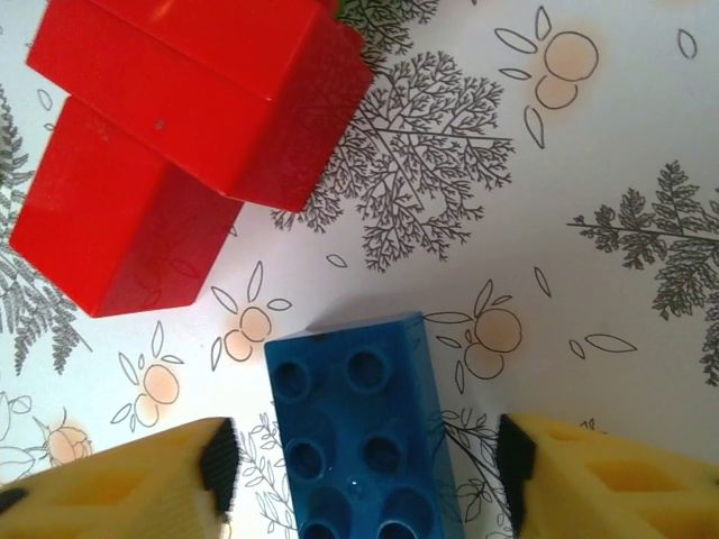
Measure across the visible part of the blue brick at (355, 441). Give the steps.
Real size ≈ 3.4 cm
Opposite edges: (285, 454), (443, 425)
Size in the image = √((443 - 285)² + (454 - 425)²) = 161 px
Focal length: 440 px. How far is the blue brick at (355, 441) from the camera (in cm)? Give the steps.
Depth = focal length × real size / size in the image = 440 × 3.4 / 161 = 9.3 cm
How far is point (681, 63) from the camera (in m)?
0.085
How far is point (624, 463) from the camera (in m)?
0.070
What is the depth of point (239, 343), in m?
0.118
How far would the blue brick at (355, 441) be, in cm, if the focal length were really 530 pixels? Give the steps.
Depth = focal length × real size / size in the image = 530 × 3.4 / 161 = 11.2 cm
